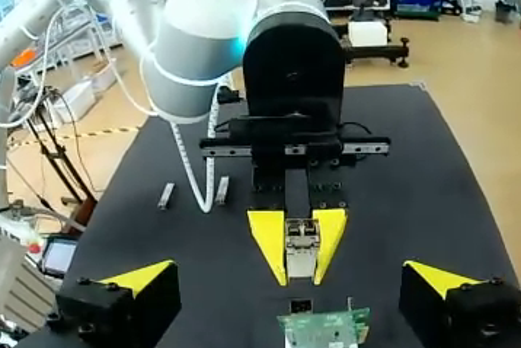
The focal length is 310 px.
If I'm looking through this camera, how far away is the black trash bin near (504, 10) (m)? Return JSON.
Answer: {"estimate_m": 3.006}
